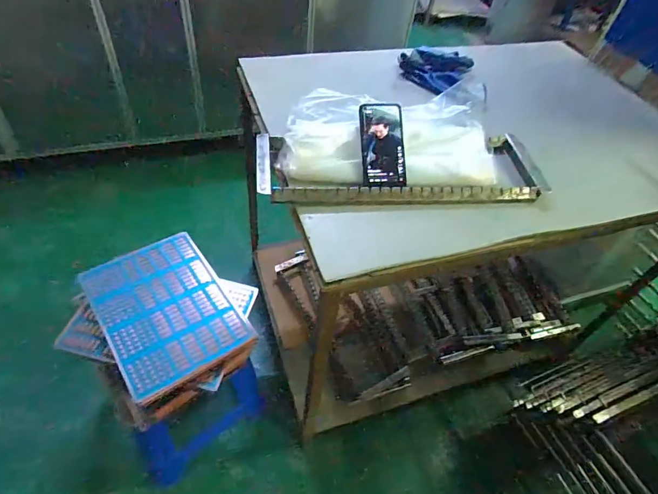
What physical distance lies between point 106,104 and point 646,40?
1826 mm

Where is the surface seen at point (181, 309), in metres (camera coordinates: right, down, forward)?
(-0.299, 0.127, 0.832)

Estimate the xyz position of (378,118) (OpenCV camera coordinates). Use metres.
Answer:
(0.089, -0.233, 0.751)

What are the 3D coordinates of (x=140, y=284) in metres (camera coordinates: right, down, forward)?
(-0.392, 0.078, 0.850)

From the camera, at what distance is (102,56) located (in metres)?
1.59

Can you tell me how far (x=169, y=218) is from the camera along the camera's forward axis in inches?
66.60

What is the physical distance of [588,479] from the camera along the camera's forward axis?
439 mm

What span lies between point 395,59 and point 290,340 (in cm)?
88.3

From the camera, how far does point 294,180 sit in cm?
75.6

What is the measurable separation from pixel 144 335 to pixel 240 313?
18.7 cm

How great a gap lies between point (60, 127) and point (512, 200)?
1.69 meters

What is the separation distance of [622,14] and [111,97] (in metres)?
1.76

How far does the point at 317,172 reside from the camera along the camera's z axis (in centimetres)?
75.0

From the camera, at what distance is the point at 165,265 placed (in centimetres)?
88.6

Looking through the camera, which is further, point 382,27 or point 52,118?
point 382,27

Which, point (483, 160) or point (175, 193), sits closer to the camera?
point (483, 160)

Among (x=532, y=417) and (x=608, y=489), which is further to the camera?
(x=532, y=417)

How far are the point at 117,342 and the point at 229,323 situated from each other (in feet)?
0.69

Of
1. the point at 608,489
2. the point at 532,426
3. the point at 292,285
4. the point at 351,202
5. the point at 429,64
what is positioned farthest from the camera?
the point at 292,285

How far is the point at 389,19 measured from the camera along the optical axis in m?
1.89

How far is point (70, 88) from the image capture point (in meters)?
1.60

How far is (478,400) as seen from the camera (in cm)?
59.4

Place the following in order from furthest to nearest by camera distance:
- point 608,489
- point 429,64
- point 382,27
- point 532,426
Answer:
point 382,27 → point 429,64 → point 532,426 → point 608,489
